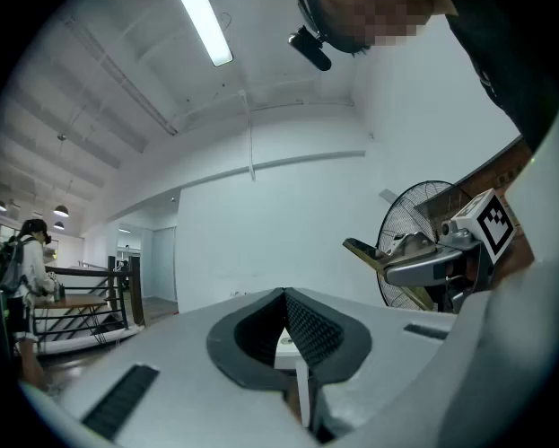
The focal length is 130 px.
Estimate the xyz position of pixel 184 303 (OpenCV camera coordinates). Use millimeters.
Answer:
(-1066, 900, 1217)

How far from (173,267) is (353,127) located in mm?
5465

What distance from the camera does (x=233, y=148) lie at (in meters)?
1.541

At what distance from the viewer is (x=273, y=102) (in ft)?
5.238

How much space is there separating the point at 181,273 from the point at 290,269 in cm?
122.4

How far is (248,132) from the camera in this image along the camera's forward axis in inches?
61.54

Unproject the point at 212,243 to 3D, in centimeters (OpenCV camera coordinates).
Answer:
(-70.2, 20.8, 132.9)

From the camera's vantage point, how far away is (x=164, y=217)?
383.8 centimetres

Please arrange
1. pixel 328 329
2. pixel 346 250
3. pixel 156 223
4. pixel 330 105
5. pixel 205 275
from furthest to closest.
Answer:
pixel 156 223, pixel 330 105, pixel 205 275, pixel 346 250, pixel 328 329

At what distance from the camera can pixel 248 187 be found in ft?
4.680

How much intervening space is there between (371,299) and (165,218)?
5.535 meters

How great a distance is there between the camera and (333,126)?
1.409m

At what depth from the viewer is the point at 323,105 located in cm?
152.0

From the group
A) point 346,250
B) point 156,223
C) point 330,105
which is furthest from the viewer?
point 156,223

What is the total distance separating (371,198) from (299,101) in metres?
1.686

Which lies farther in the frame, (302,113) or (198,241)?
(302,113)

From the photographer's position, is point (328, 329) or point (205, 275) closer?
point (328, 329)

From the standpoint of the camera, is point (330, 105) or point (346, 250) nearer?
point (346, 250)

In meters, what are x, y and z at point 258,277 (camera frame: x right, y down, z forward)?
(-0.187, 0.490, 1.180)

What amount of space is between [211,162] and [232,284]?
1.475 m

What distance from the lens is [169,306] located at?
9.706 feet

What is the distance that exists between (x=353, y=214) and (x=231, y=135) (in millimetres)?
1814

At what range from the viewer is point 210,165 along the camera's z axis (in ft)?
5.025
